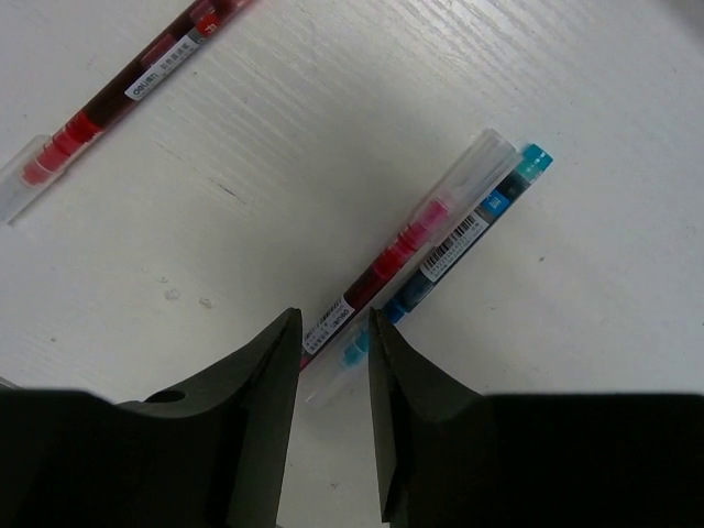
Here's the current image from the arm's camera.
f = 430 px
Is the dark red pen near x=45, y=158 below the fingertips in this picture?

No.

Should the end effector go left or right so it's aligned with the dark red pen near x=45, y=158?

Left!

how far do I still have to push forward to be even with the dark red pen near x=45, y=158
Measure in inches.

About 2.0 in along the axis.

